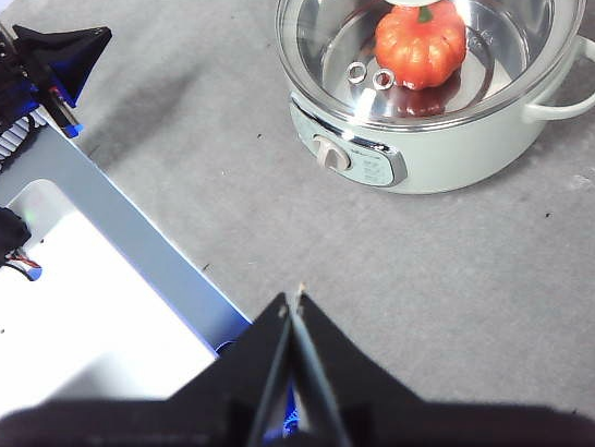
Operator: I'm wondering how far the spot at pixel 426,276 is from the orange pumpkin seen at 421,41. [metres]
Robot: 0.206 m.
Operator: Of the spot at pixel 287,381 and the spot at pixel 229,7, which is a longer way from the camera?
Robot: The spot at pixel 229,7.
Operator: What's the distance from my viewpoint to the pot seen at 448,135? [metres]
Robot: 0.362 m.
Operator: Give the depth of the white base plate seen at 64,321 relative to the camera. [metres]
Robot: 0.520 m.
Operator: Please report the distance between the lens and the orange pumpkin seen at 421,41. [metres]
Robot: 0.410 m.
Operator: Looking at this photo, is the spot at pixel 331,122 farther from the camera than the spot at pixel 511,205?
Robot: No.
